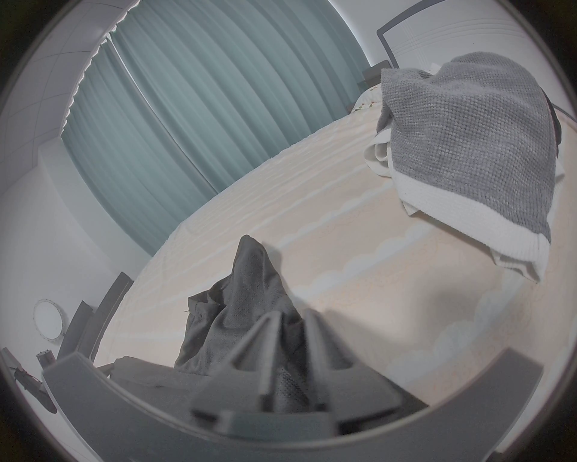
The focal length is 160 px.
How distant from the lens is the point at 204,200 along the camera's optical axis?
4.535ft

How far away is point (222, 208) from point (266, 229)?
388mm

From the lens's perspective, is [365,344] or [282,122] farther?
[282,122]

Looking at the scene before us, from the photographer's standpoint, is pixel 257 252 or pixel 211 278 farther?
pixel 211 278

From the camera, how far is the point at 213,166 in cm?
120.7

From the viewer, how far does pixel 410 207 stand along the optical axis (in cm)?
11.0

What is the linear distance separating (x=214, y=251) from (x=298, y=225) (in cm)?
18.9

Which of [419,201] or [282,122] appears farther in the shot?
[282,122]

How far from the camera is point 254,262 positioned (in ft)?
0.497

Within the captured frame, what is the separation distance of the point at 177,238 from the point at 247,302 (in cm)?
82.1

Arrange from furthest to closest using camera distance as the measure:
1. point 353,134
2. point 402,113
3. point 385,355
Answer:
1. point 353,134
2. point 402,113
3. point 385,355

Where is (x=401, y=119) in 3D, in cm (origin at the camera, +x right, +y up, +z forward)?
(10.0, 9.9, 10.1)

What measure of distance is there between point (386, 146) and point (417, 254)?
0.142 m

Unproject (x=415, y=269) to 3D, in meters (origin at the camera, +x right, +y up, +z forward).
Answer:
(0.086, -0.026, 0.086)

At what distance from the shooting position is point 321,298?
0.366 ft

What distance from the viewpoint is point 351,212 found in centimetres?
16.3

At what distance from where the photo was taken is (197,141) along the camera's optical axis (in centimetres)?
107.2

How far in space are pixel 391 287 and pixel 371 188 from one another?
0.127m

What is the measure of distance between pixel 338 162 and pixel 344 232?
199mm

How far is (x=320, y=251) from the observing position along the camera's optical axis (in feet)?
0.485

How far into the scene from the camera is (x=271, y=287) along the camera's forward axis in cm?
12.6

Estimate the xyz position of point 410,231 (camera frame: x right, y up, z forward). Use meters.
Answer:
(0.099, -0.001, 0.107)

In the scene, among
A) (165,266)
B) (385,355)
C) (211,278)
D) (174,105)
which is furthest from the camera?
(174,105)
